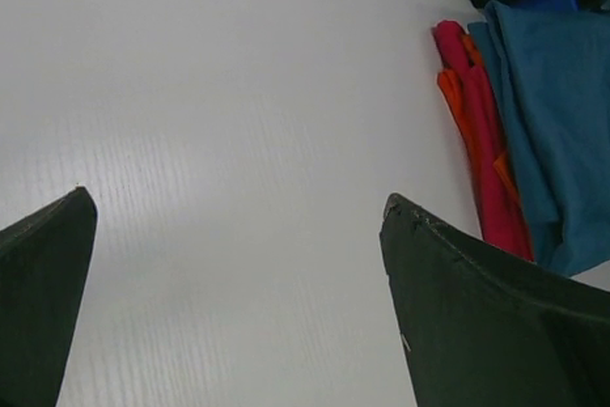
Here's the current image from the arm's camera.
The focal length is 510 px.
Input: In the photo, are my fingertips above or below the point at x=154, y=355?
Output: The fingertips appear above the point at x=154, y=355 in the photo.
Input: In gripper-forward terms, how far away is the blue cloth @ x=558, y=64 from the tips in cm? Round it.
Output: About 27 cm.
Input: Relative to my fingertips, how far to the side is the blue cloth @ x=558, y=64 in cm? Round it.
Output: Roughly 28 cm to the right.
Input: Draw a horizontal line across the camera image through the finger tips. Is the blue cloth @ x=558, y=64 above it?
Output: Yes.
